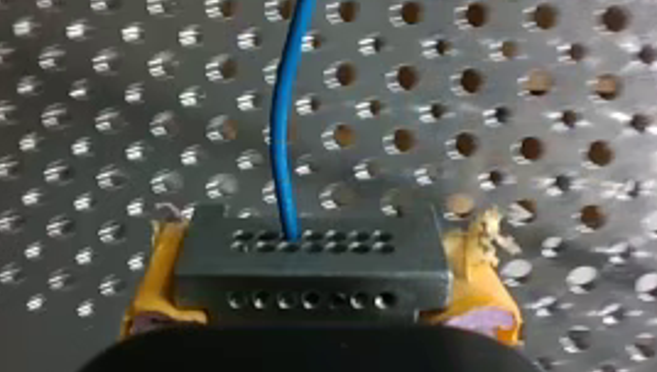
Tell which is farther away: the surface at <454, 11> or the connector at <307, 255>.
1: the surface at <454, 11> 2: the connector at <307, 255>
1

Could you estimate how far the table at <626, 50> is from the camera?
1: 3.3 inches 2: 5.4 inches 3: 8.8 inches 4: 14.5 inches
3

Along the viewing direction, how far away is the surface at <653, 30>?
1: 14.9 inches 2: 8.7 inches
2

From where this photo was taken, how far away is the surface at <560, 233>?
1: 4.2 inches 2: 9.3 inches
2

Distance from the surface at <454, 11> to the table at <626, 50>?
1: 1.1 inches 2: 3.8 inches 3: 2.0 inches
3

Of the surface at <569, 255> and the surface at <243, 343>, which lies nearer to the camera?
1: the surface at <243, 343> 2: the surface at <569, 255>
1

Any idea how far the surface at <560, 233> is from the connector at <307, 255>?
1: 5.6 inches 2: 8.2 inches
1

